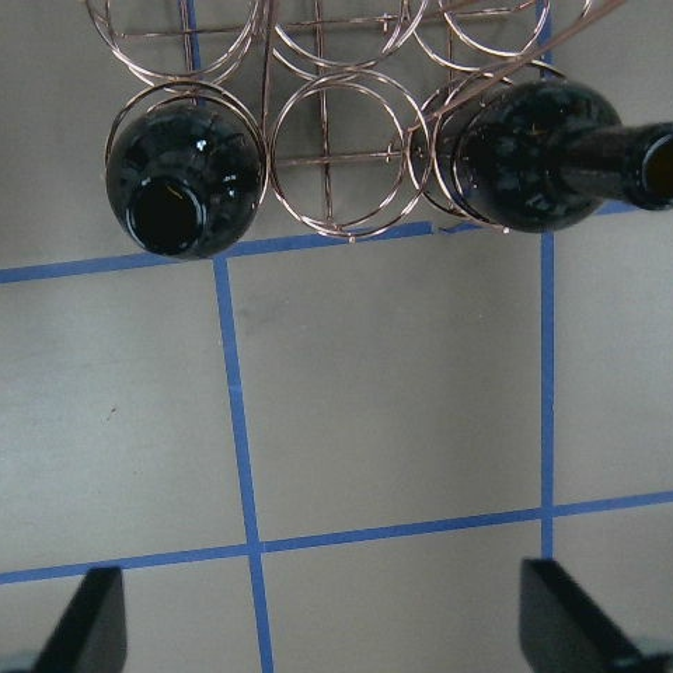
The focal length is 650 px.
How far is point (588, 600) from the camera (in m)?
0.12
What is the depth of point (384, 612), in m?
0.54
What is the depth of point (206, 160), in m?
0.27
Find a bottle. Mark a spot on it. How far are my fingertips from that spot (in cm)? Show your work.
Where the fingertips would meet: pixel (318, 576), depth ≈ 16.0 cm
Bottle: pixel (192, 150), depth ≈ 27.0 cm
Forward = object depth - fingertip depth = 27.0 - 16.0 = 11.0 cm
Right of the fingertips ≈ -4.5 cm
Down from the fingertips ≈ -13.6 cm
Distance = √(forward² + right² + down²) = √(11.0² + (-4.5)² + (-13.6)²) = 18.1 cm
